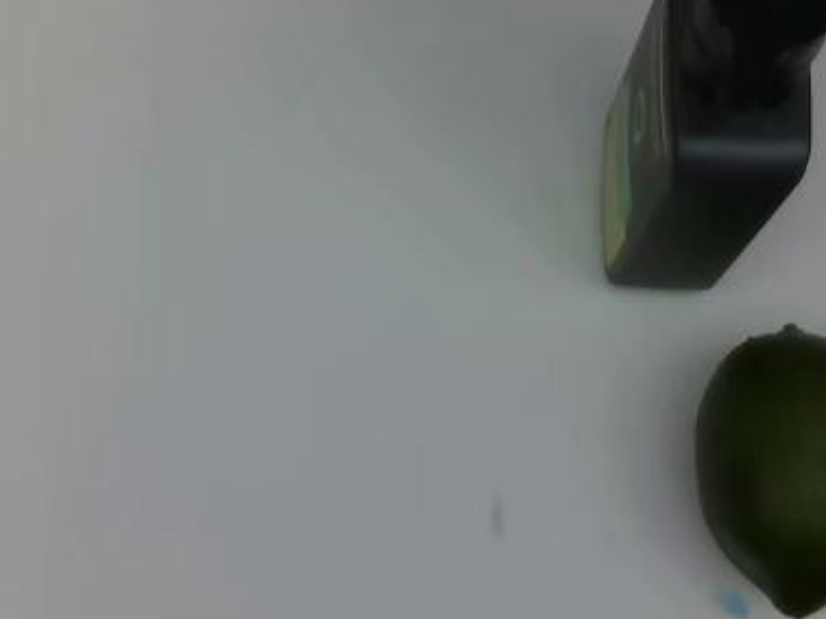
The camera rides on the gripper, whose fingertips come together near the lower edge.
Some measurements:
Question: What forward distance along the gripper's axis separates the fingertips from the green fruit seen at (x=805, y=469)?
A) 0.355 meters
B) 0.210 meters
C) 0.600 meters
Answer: B

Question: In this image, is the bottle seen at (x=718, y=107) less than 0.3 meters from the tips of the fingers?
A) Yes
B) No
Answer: A

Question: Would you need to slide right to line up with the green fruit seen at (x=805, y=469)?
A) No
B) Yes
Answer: B

